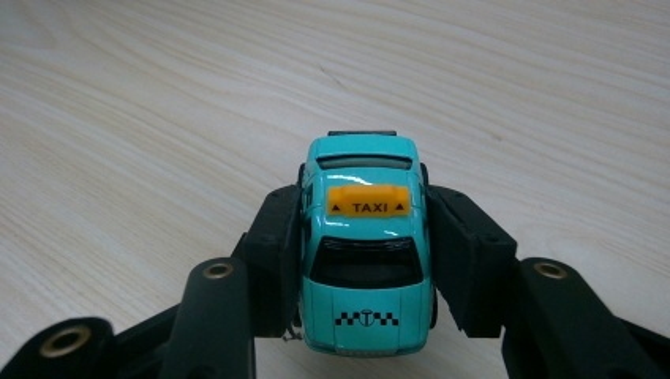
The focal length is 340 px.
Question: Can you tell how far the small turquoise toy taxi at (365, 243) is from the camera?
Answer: 3.1 inches

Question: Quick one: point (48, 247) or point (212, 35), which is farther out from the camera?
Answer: point (212, 35)

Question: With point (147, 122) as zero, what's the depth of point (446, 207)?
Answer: -3.8 inches

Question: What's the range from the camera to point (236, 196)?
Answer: 6.2 inches

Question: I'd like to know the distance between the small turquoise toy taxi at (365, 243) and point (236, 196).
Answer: 3.7 inches

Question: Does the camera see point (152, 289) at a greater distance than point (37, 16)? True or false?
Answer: false

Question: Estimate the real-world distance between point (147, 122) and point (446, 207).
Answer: 6.4 inches

